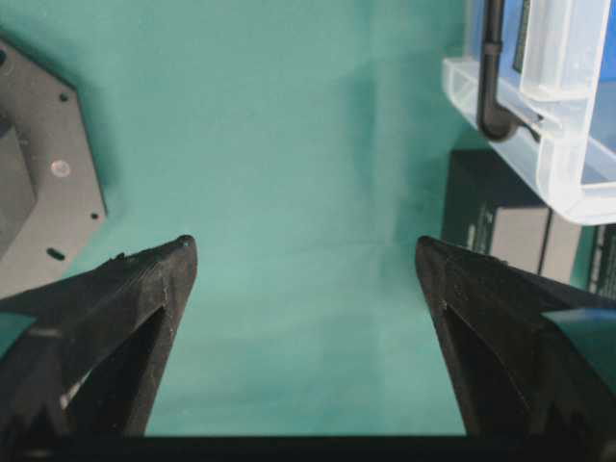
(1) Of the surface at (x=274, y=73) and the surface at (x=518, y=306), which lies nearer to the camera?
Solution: surface at (x=518, y=306)
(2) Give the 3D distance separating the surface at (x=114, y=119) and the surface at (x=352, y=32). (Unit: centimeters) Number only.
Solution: 15.9
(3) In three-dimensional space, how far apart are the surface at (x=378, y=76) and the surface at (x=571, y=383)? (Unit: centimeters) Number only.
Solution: 32.6
